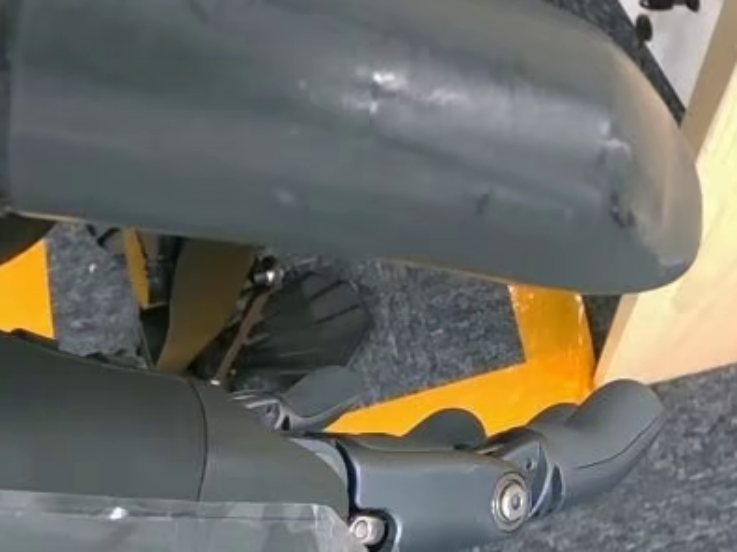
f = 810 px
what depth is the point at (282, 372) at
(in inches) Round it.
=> Roughly 25 inches from the viewpoint.
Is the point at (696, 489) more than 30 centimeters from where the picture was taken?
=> Yes
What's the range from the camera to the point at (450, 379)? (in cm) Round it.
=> 64 centimeters, roughly.
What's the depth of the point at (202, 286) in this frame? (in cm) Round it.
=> Looks like 46 centimeters.
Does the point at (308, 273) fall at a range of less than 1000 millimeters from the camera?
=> Yes
